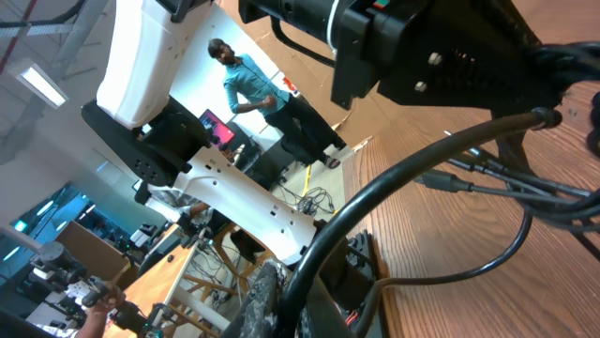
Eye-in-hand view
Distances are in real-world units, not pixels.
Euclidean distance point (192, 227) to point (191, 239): 8.4 cm
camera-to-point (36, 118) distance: 370.7 cm
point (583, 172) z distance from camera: 39.0 cm
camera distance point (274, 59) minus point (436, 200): 32.7 cm
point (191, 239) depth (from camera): 187.0 cm
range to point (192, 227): 192.2 cm
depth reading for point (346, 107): 18.3 cm
